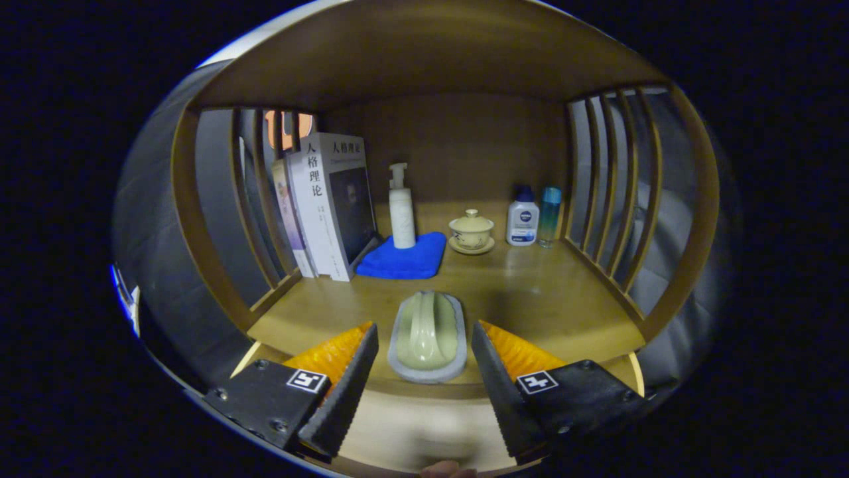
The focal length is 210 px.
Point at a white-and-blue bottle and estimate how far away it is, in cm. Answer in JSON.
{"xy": [522, 218], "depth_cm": 38.4}
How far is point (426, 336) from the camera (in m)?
0.162
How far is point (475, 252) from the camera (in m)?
0.381
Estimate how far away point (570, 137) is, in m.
0.300
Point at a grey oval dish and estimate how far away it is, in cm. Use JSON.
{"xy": [428, 335], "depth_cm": 16.2}
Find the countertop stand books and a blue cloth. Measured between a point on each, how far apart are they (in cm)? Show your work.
Countertop stand books: at (328, 206), depth: about 28.1 cm
Blue cloth: at (401, 260), depth: about 35.3 cm
Gap in the image plane: about 13.8 cm
Depth gap = 35.3 - 28.1 = 7.2 cm
Straight-line distance = sqrt(gap in the image plane^2 + depth gap^2) = sqrt(13.8^2 + 7.2^2) = 15.6 cm
